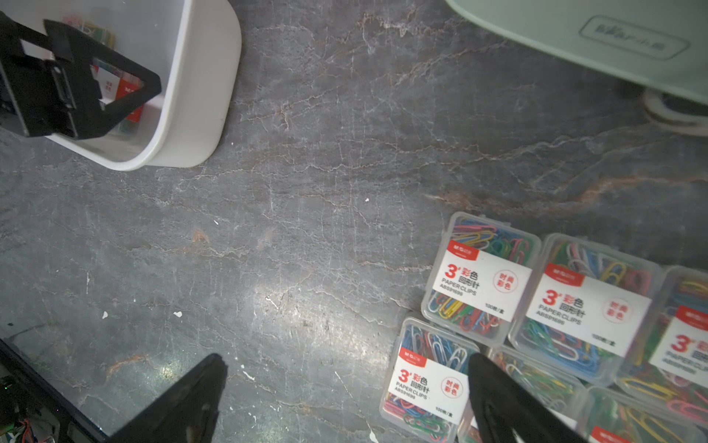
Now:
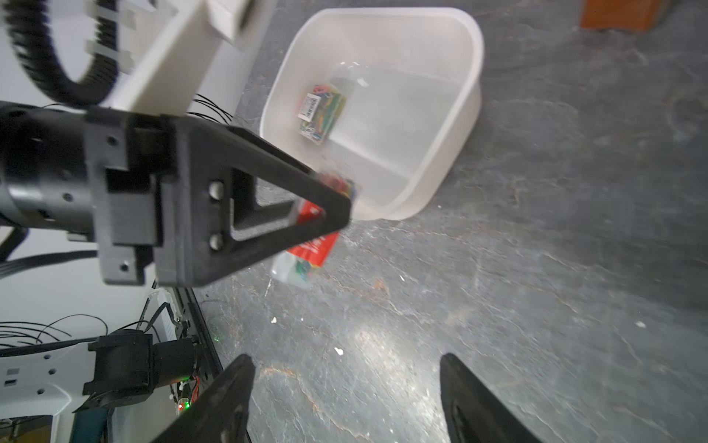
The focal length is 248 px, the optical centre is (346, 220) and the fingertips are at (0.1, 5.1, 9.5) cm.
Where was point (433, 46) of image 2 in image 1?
out of view
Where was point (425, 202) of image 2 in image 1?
[215, 140]
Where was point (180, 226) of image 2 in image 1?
out of view
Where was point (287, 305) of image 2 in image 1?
[115, 293]
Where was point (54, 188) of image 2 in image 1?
out of view
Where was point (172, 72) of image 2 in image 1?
out of view
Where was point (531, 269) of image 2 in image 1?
[305, 181]
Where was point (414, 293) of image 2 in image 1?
[228, 233]
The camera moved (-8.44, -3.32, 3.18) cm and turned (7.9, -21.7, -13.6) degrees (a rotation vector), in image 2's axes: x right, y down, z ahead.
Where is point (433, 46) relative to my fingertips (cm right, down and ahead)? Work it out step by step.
Same point in image 1: out of view, so can't triangulate
Estimated depth: about 21.8 cm
Right of the camera: about 7.7 cm
Down from the camera: about -14.3 cm
From the fingertips = (right, down, depth) - fingertips = (7.7, -14.3, 21.8) - (0.1, 5.1, 9.5) = (7.6, -19.4, 12.3) cm
Between the fingers? no
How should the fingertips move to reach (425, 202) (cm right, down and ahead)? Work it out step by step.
Same point in image 1: (215, 140)
Lens distortion: small
Corrected for the turn = (215, 140) rotated by (-7.9, 21.7, 13.6) degrees = (336, 168)
Disparity in x = 336 - 425 = -89 px
Pixels from centre = 336 - 346 = -10 px
Depth = (focal length * move right - pixels from centre * move ahead) / disparity = (248 * (-8.44) - (-10) * 3.18) / (-89) = (-2093.12 - (-31.8)) / (-89) = -2061.32 / (-89) = 23.2 cm
Right of the camera = (x - centre x) * depth / focal length = (425 - 346) * 23.2 / 248 = 7.4 cm
Down from the camera = (y - centre y) * depth / focal length = (202 - 220) * 23.2 / 248 = -1.7 cm
From the fingertips = (right, down, depth) - fingertips = (7.4, -1.7, 23.2) - (0.1, 5.1, 9.5) = (7.3, -6.8, 13.7) cm
Between the fingers? no
